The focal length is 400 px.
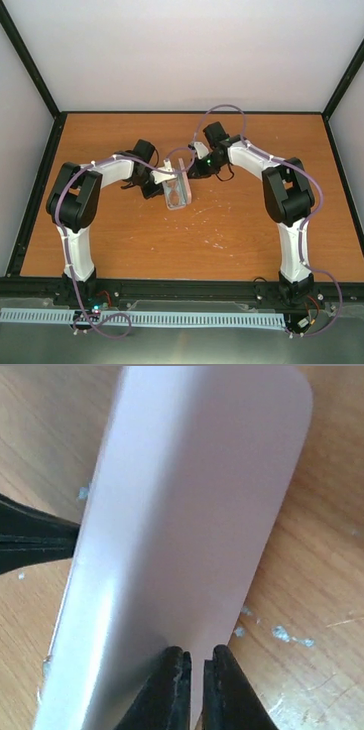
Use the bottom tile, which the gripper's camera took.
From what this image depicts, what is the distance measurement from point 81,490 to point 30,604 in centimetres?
7.7

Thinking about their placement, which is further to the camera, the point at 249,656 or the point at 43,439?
the point at 43,439

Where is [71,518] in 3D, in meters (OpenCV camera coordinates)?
(-0.056, -0.015, 0.201)

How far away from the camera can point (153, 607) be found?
9.0 centimetres

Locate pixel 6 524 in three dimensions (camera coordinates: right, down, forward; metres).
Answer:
(-0.067, -0.009, 0.151)

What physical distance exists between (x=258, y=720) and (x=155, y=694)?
0.73 inches

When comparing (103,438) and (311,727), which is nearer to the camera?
(311,727)

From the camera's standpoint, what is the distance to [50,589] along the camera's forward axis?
8.45 inches

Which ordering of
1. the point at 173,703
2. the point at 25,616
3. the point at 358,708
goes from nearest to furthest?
the point at 173,703 < the point at 358,708 < the point at 25,616

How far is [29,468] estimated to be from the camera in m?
0.217

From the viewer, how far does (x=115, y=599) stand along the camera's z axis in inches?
3.28

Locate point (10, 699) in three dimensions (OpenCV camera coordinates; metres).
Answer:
(-0.103, 0.091, 0.245)

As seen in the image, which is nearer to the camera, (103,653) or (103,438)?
(103,653)

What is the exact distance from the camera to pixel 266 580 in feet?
0.473

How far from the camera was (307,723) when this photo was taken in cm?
14.0

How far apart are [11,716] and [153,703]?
0.216 metres

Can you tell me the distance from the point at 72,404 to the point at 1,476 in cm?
7.1

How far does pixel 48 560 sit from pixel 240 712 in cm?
12.7

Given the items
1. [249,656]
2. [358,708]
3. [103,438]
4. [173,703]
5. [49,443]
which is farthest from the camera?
[49,443]

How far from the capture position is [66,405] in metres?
0.197

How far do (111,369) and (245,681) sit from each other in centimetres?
15.5

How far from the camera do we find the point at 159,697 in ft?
0.229

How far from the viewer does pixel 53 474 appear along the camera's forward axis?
207 mm
